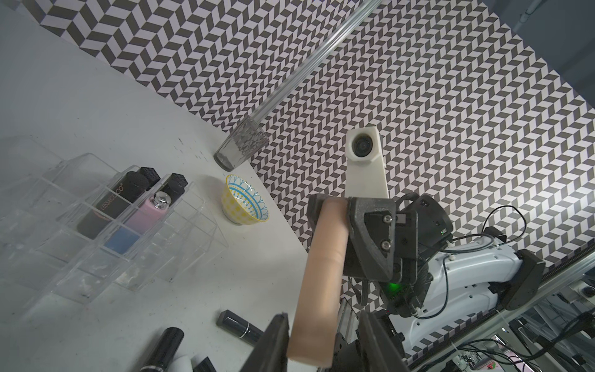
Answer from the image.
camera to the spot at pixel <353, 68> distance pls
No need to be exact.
approximately 762 mm
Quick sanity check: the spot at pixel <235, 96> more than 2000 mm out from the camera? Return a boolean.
false
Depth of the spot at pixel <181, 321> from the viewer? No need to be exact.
approximately 247 mm
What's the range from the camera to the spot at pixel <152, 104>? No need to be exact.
approximately 501 mm
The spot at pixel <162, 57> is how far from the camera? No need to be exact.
approximately 506 mm
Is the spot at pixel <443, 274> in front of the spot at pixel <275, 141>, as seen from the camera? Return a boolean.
true
